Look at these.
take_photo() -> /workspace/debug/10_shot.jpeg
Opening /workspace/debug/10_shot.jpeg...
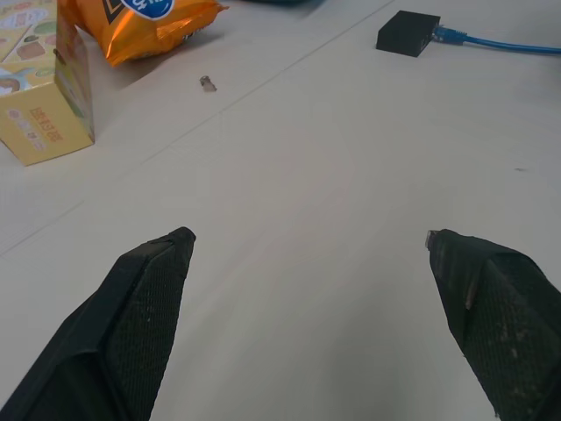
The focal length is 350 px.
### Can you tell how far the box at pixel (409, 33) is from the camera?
Somewhere near 0.338 m.

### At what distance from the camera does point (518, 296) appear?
Point (518, 296) sits about 0.063 m away.

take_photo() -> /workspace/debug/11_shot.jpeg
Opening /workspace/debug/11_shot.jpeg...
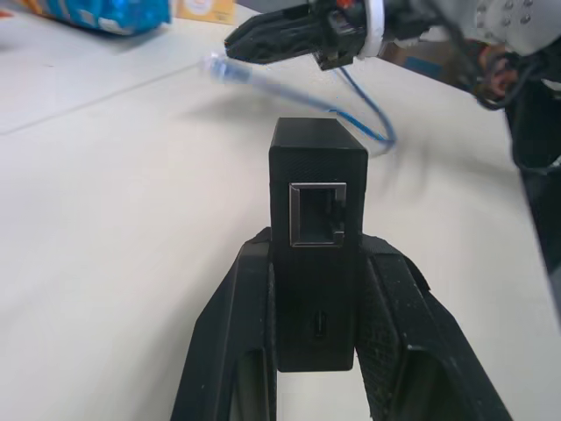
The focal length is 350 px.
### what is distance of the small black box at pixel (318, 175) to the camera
The camera is 0.075 m from the small black box at pixel (318, 175).

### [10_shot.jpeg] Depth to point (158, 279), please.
That's 0.077 m.

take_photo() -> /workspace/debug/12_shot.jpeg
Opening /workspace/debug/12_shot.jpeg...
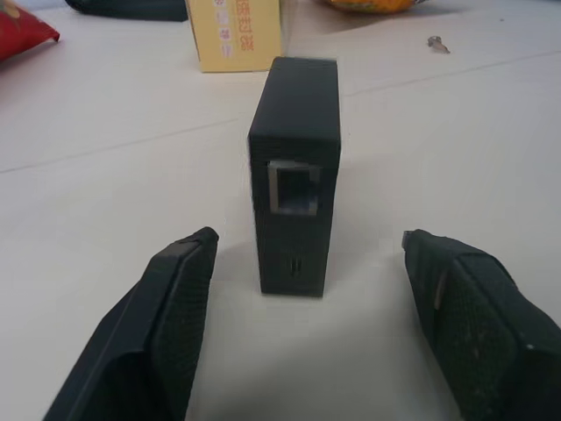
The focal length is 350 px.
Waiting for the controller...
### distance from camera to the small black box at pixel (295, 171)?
That's 0.073 m.

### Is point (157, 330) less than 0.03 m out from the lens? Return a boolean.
False

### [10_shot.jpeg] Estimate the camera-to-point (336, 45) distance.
0.367 m from the camera.

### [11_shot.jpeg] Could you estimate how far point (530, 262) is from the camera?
Approximately 0.271 m.

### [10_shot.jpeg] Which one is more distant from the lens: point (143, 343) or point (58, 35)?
Point (58, 35), by depth.

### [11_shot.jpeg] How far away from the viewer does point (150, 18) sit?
Roughly 0.412 m.

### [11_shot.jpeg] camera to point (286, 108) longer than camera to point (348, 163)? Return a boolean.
True

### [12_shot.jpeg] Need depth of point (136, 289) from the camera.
Estimated at 0.067 m.

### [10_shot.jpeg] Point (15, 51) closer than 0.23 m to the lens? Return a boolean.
False

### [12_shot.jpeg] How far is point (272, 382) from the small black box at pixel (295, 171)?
Looks like 0.053 m.

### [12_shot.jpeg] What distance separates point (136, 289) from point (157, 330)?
They're about 0.011 m apart.

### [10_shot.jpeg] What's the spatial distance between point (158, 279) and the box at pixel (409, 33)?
I get 0.359 m.

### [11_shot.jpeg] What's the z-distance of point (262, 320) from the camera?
Depth: 0.062 m.

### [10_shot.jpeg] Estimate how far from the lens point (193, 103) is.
Roughly 0.327 m from the viewpoint.

